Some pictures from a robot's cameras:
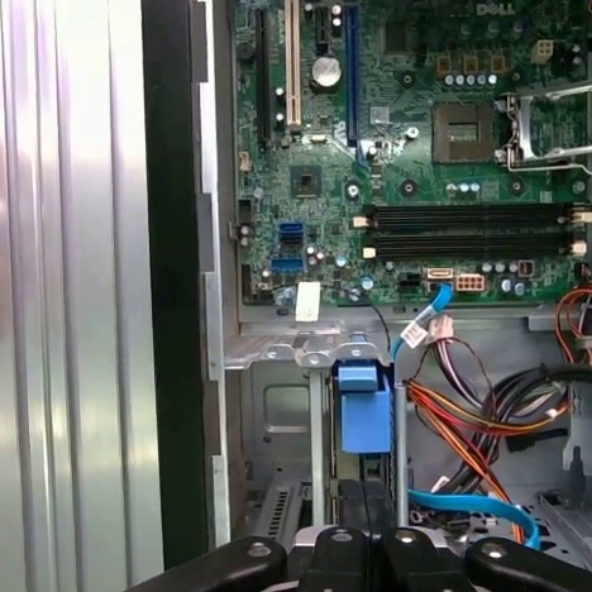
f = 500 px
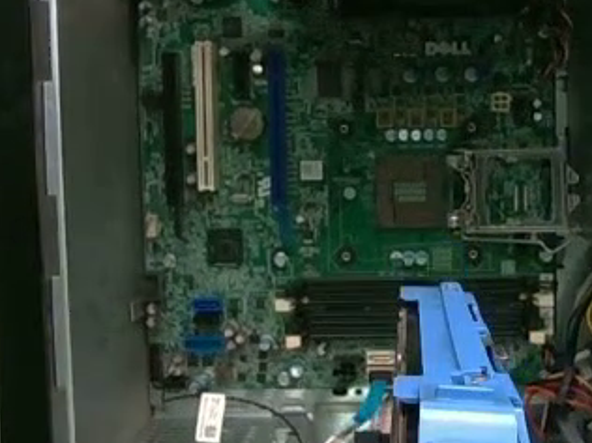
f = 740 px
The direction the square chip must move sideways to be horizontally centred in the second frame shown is left.
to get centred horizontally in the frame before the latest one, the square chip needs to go left.
